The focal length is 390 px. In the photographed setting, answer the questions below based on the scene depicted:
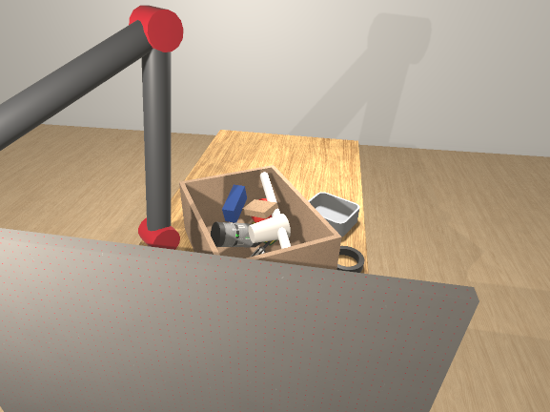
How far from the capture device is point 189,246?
1.142m

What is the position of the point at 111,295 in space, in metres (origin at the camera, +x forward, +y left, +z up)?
(0.469, 0.200, -0.109)

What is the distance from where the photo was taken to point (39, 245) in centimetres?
44.1

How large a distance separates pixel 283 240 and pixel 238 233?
4.97 inches

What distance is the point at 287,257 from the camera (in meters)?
0.884

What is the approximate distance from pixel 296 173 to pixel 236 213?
543 millimetres

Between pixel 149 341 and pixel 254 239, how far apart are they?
519 millimetres

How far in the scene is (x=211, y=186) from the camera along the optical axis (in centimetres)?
115.8

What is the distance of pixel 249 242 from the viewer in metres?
1.053

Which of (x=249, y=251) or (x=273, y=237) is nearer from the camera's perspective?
(x=273, y=237)

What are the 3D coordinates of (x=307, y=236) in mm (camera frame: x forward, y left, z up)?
(1071, -89, -83)

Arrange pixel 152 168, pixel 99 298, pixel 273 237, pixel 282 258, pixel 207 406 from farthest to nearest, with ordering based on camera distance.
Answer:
pixel 273 237, pixel 282 258, pixel 152 168, pixel 207 406, pixel 99 298

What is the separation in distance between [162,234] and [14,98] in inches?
14.72

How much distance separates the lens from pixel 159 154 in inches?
29.80

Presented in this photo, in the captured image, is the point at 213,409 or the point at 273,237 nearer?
the point at 213,409

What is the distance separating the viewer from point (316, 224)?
100.3 cm

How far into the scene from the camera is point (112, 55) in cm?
61.6
